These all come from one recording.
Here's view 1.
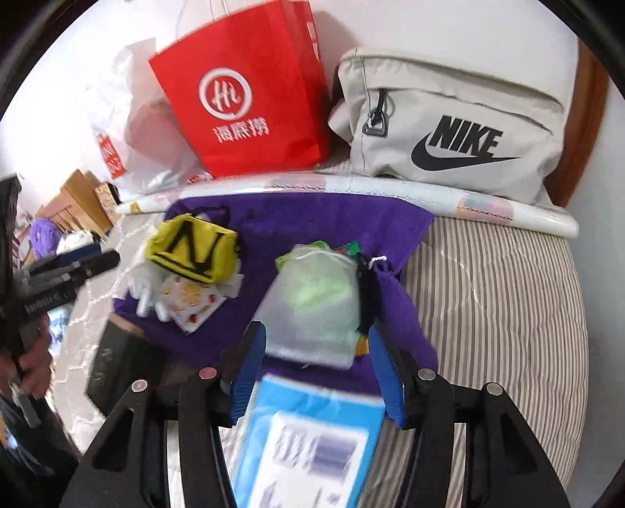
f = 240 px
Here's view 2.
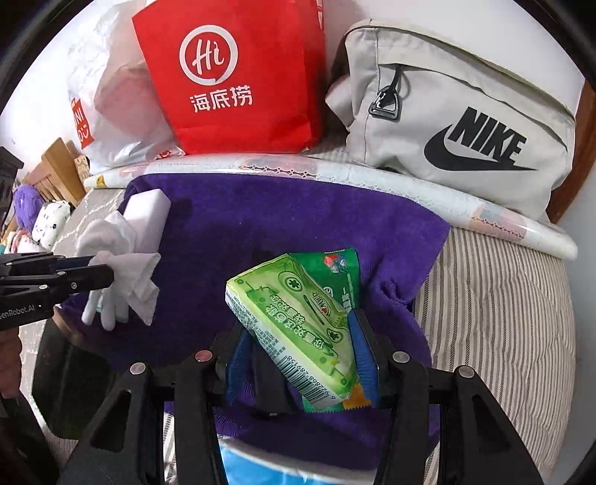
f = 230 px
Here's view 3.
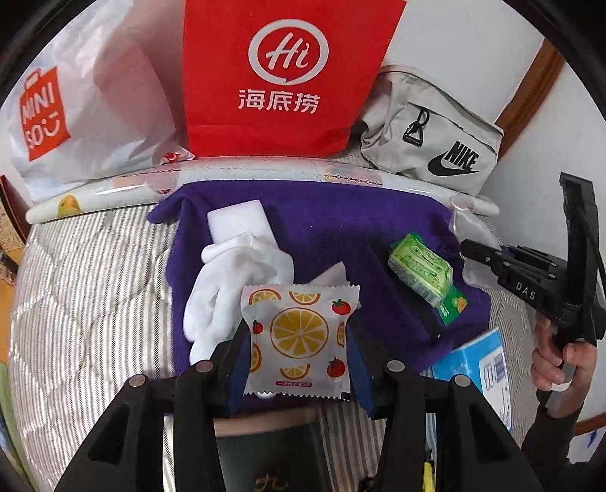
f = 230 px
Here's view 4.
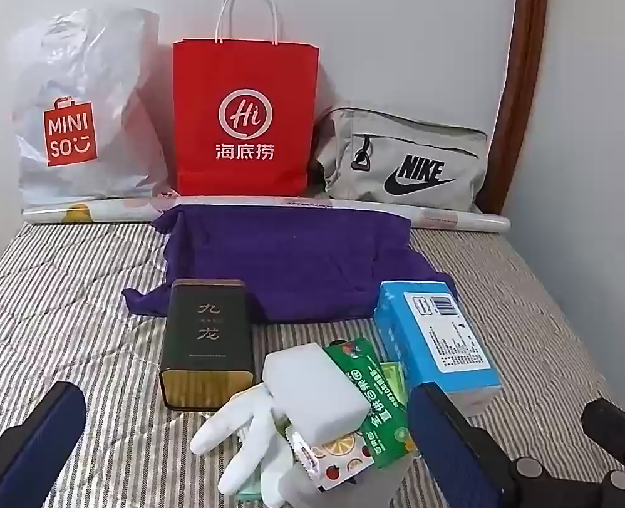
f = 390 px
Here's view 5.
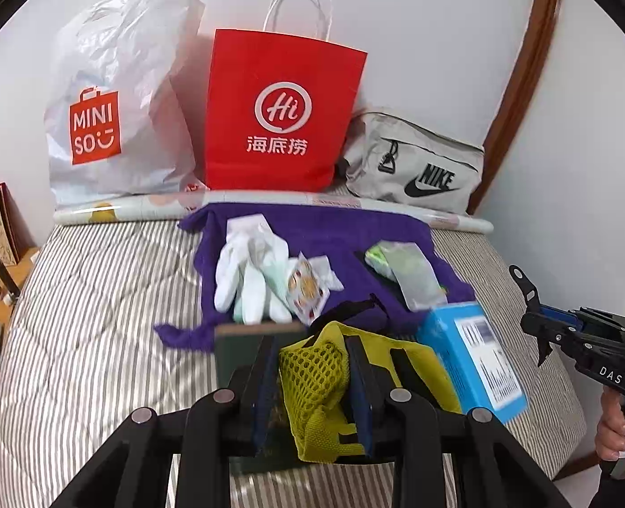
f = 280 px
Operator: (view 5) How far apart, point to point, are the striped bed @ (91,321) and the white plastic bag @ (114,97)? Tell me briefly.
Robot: Approximately 0.274 m.
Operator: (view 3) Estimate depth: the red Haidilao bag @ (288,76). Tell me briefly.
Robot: Maybe 0.197 m.
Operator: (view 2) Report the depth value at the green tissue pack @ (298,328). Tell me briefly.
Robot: Around 0.097 m.
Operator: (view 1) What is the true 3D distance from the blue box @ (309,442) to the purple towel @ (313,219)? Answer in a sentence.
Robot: I'd say 0.230 m.
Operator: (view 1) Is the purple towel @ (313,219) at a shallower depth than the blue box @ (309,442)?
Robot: no
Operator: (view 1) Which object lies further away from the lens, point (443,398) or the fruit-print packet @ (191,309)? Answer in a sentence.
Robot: The farther one is the fruit-print packet @ (191,309).
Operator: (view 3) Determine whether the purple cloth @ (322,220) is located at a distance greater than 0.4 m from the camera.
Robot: no
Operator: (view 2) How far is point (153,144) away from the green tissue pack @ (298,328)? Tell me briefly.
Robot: roughly 0.379 m
